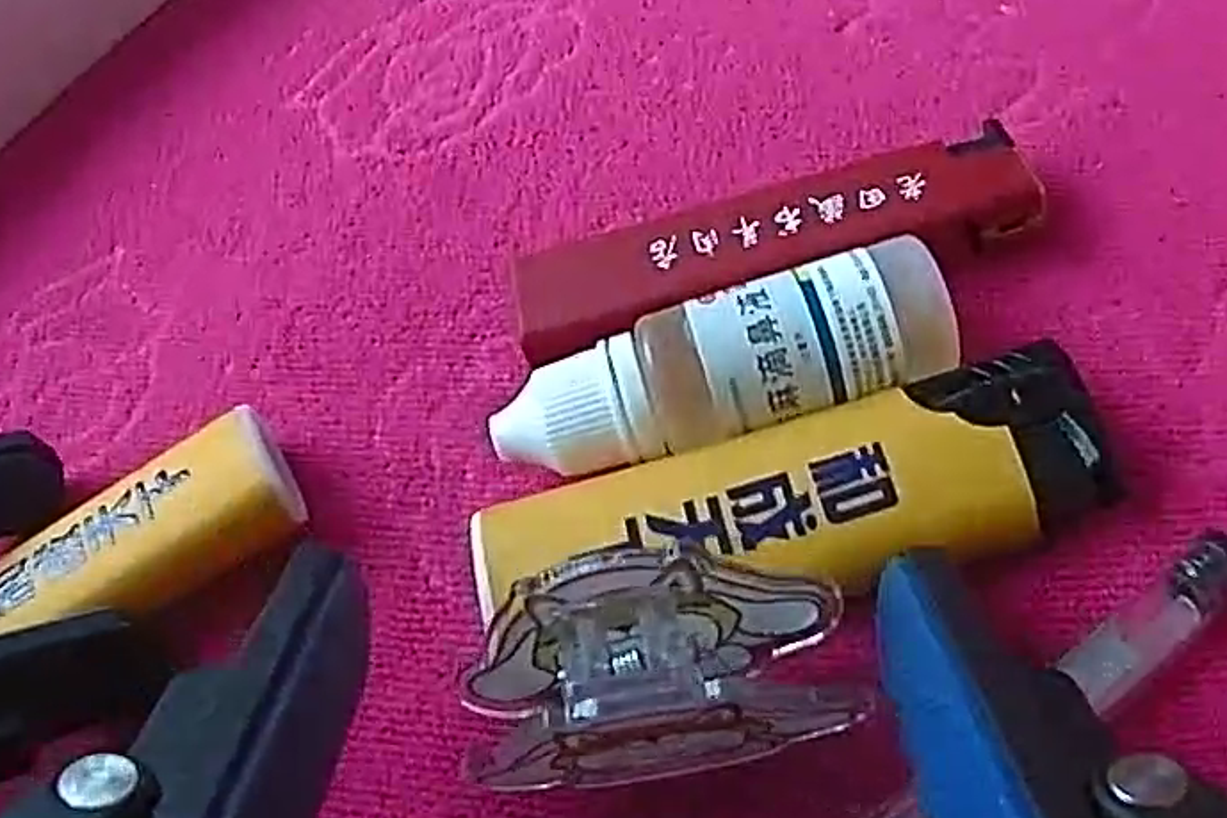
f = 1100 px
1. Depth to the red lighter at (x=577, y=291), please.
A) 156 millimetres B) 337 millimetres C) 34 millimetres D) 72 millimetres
A
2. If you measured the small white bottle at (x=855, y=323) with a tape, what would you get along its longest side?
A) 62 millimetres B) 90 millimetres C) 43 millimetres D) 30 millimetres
A
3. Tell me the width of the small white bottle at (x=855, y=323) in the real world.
18 millimetres
